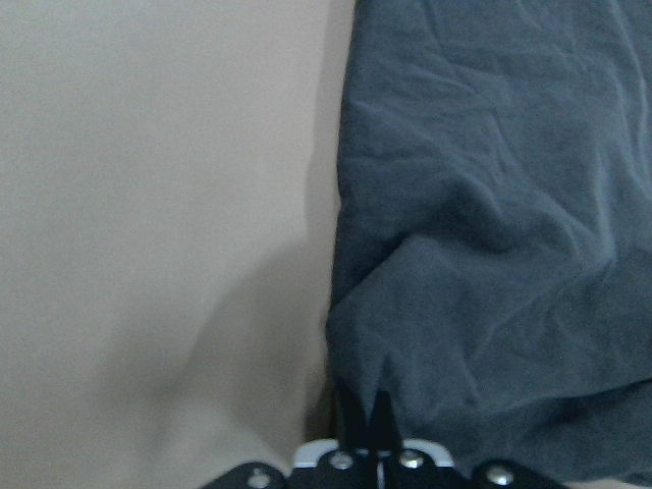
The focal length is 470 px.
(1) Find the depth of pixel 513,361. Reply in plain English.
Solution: Seen from the camera, pixel 513,361 lies at a depth of 194 millimetres.
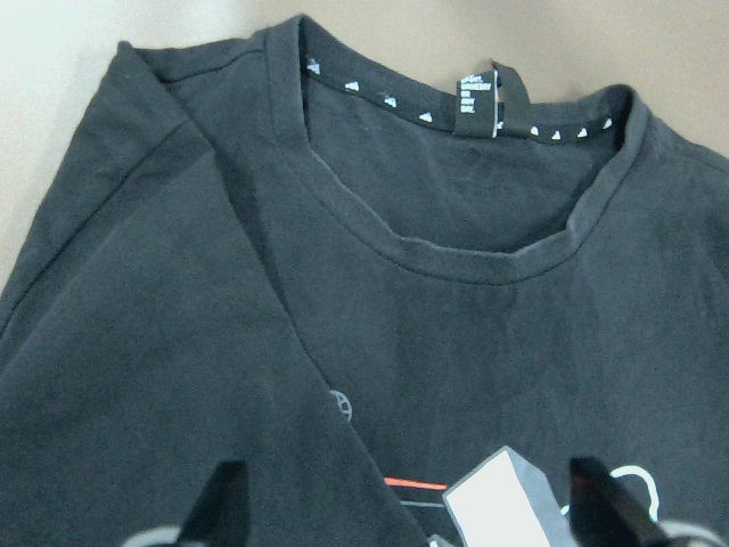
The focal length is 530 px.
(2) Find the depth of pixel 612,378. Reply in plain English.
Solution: Seen from the camera, pixel 612,378 lies at a depth of 266 millimetres.
